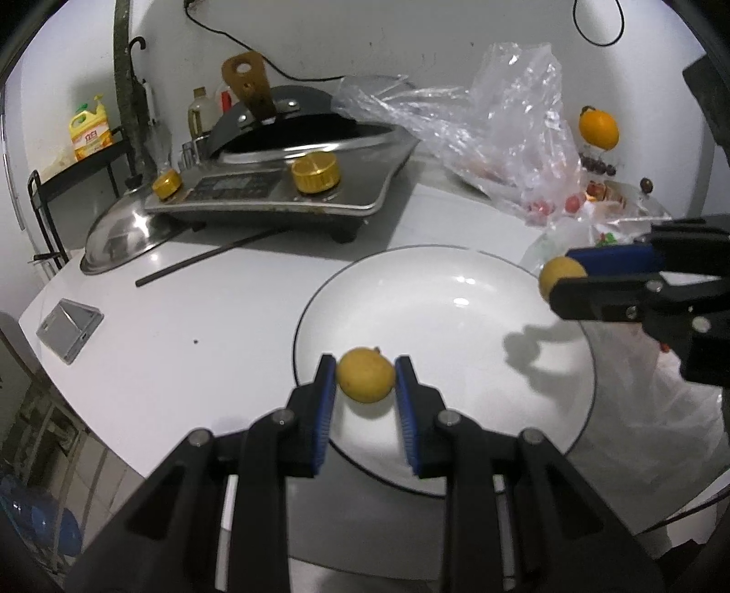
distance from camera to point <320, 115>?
Around 0.361 m.

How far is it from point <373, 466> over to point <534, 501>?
Looks like 0.067 m.

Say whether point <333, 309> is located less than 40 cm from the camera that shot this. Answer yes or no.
Yes.

